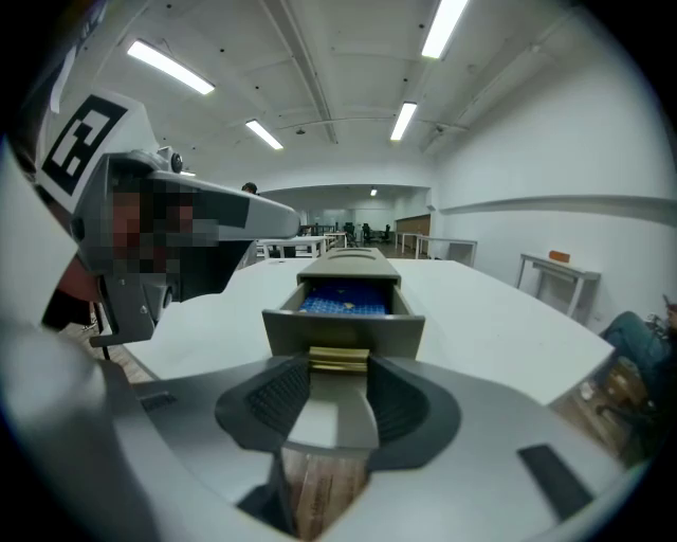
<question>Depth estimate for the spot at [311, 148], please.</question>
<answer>About 3.75 m.</answer>
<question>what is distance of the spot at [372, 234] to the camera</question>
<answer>About 6.23 m.</answer>
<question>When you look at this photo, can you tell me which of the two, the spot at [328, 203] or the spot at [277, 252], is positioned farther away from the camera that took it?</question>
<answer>The spot at [328, 203].</answer>
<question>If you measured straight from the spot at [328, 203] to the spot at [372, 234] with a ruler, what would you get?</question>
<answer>About 2.12 m.</answer>
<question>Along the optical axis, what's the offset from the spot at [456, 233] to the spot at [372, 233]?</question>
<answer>About 3.04 m.</answer>
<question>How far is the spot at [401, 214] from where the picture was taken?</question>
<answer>About 5.60 m.</answer>
